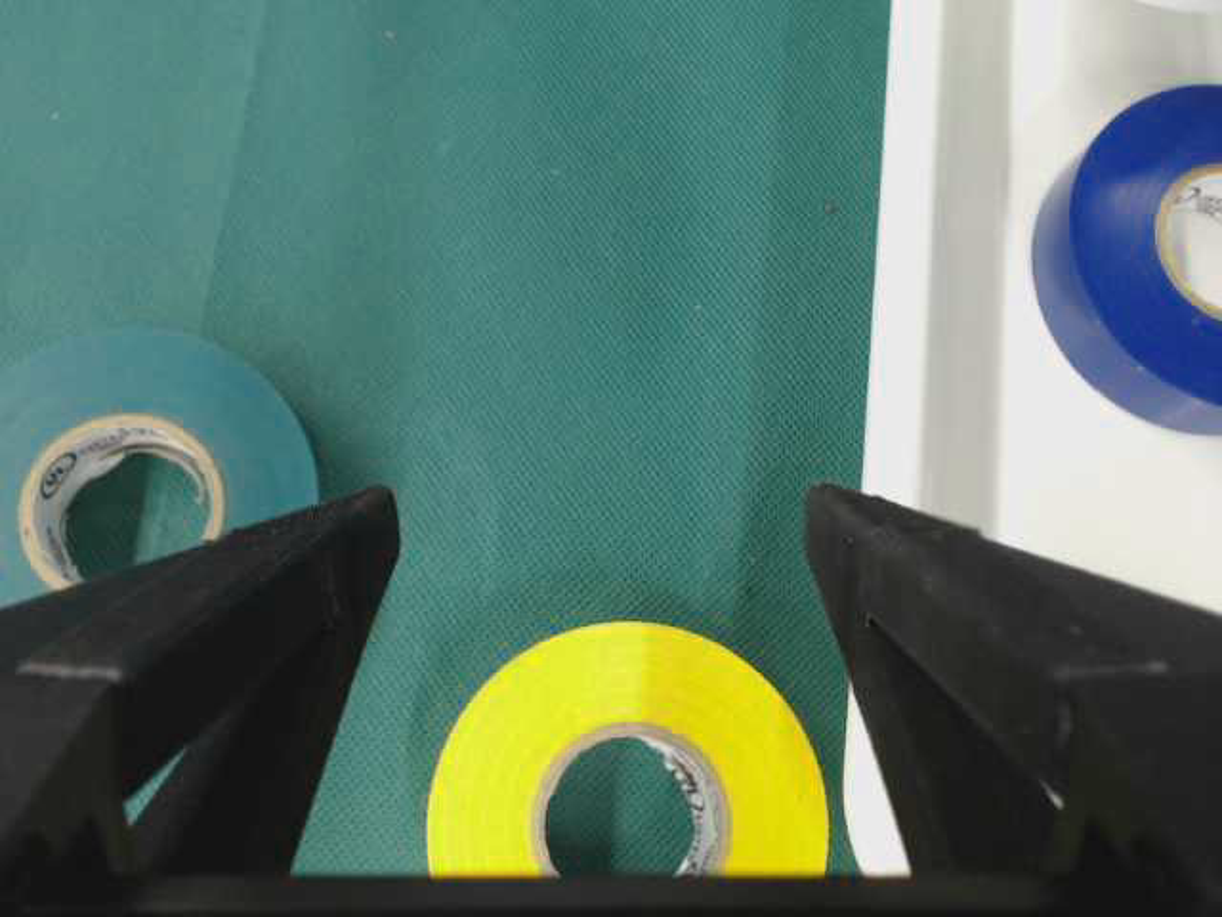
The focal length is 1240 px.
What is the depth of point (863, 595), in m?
0.133
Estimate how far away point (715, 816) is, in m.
0.232
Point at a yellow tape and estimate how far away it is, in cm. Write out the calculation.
Pixel: (497, 784)
Edges: (443, 749), (811, 747)
Apparent span = sqrt((811 - 443)**2 + (749 - 747)**2) = 368 px
Physical span ~ 6.8 cm
Depth = focal length * physical span / apparent span = 1240 * 6.8 / 368 = 22.9 cm
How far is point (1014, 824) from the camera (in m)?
0.117
